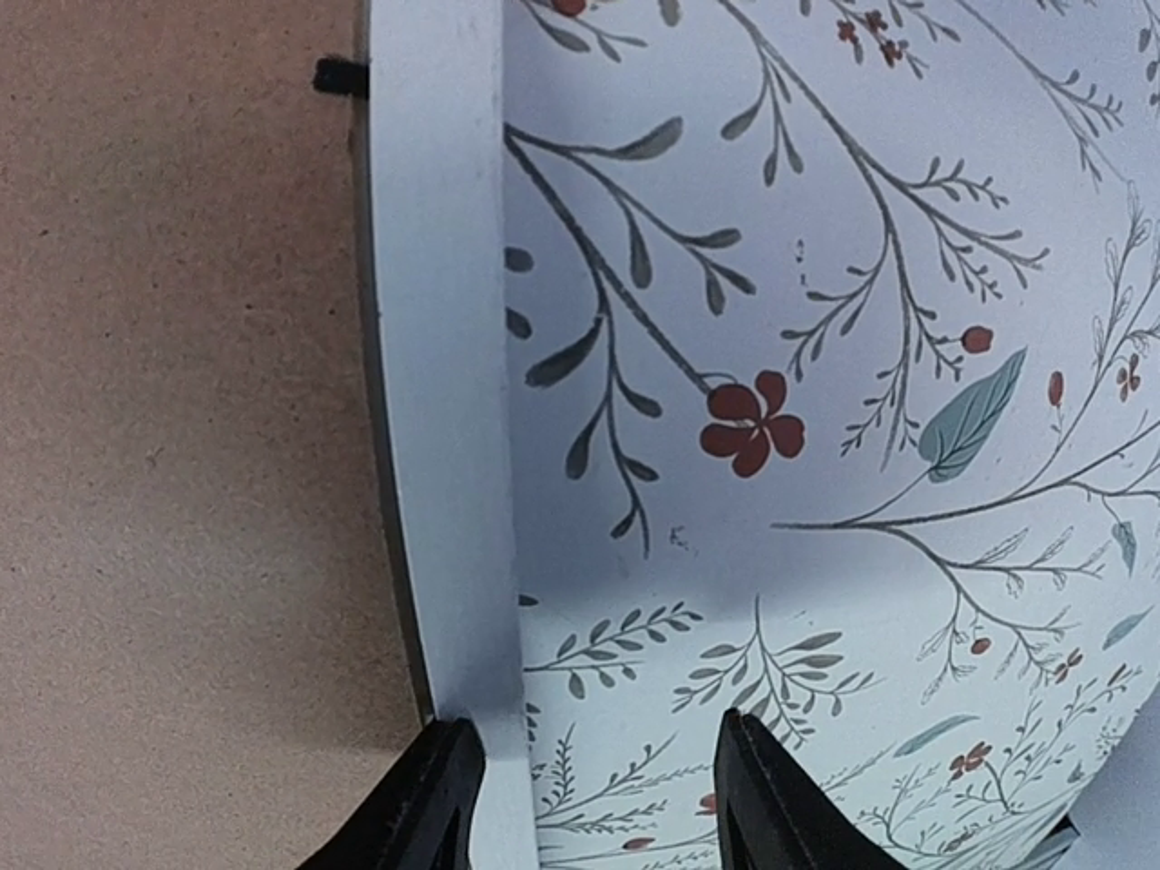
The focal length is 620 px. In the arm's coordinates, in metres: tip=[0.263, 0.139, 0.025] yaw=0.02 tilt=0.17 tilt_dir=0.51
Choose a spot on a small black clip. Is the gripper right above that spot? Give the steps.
Small black clip: pixel (338, 77)
Spot straight below the gripper: (574, 672)
Gap right in the picture ~ -0.028 m
Gap up in the picture ~ 0.102 m
Picture right, in the arm's axes = (cos(yaw), sin(yaw)) = (cos(0.02), sin(0.02)) = (1.000, 0.020)
Picture up, in the arm's axes = (-sin(yaw), cos(yaw)) = (-0.020, 1.000)
Move = gap right * picture right + gap up * picture up = -0.028 * (1.000, 0.020) + 0.102 * (-0.020, 1.000) = (-0.030, 0.101) m
Goal = tip + move = (0.263, 0.139) + (-0.030, 0.101) = (0.233, 0.240) m
Distance to move = sqrt((-0.030)**2 + 0.101**2) = 0.105 m
Lined up (within 0.02 m)? 0.105 >= 0.02, so no
